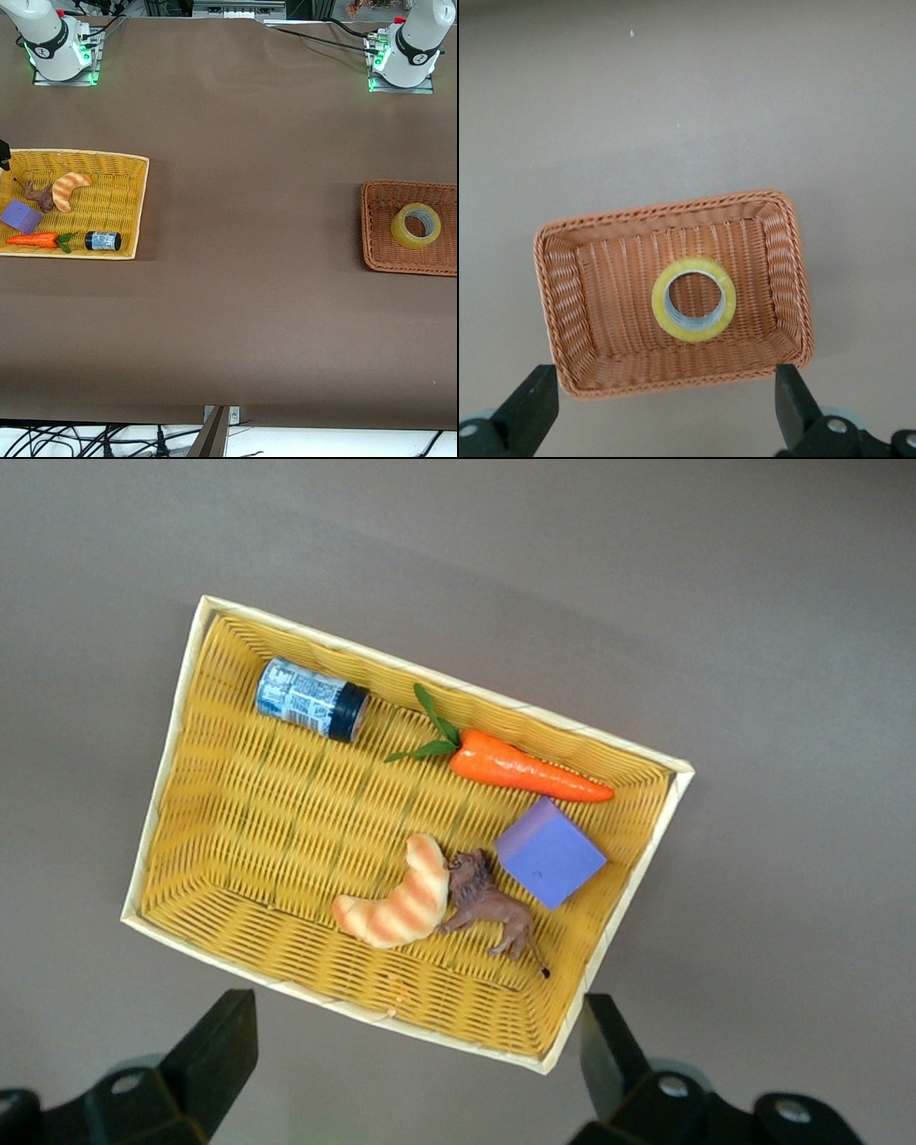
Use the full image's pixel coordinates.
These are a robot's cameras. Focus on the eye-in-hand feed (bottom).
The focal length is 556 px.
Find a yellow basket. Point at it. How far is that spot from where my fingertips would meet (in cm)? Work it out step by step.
Where the fingertips would meet: at (424, 1005), depth ≈ 16.4 cm
Yellow basket: at (159, 816), depth ≈ 44.0 cm
Ahead = object depth - fingertip depth = 44.0 - 16.4 = 27.6 cm
Right of the fingertips ≈ -23.1 cm
Down from the fingertips ≈ -5.0 cm
Distance = √(ahead² + right² + down²) = √(27.6² + (-23.1)² + (-5.0)²) = 36.3 cm
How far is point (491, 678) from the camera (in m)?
0.472
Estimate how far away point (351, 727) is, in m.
0.436
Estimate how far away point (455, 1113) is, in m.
0.564
